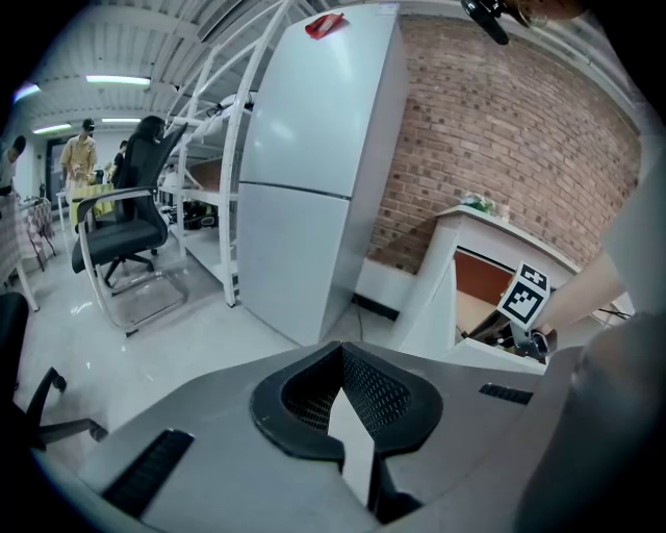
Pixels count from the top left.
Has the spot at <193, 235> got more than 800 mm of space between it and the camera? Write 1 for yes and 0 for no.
1
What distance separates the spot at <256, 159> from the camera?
Around 488 mm
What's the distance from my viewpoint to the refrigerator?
Around 431 mm
